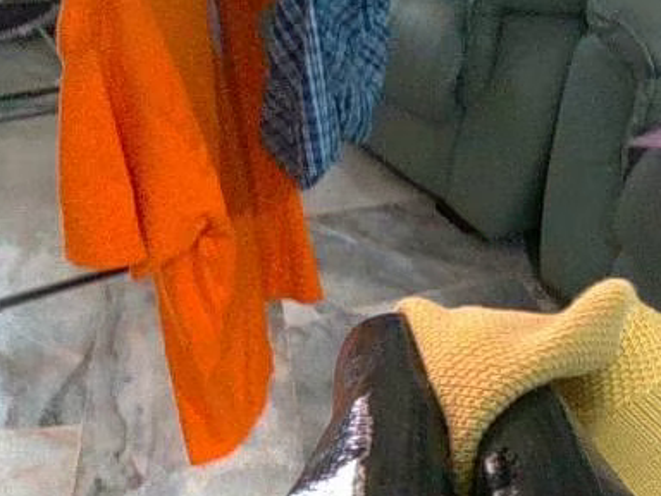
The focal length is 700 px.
Looking at this photo, is point 155,152 or point 634,352 farther from where the picture was taken? Reply in plain English.
=> Of the two, point 155,152 and point 634,352, the farther is point 155,152.
Work out how far point 145,369 is from the camera's viewpoint. Reply in plain English.
=> In camera coordinates, point 145,369 has a depth of 43.3 inches.
Seen from the camera, which is farther off, point 615,386 or point 160,200? Reply in plain English.
=> Between point 615,386 and point 160,200, the object deeper in the scene is point 160,200.
Of point 370,390 and point 596,24, which lies nearer to the camera? Reply in plain English.
=> Between point 596,24 and point 370,390, the nearer to the camera turns out to be point 370,390.
How far is point 160,200 located from point 145,369? Reply in plain English.
=> The Euclidean distance from point 160,200 to point 145,369 measures 21.4 inches.
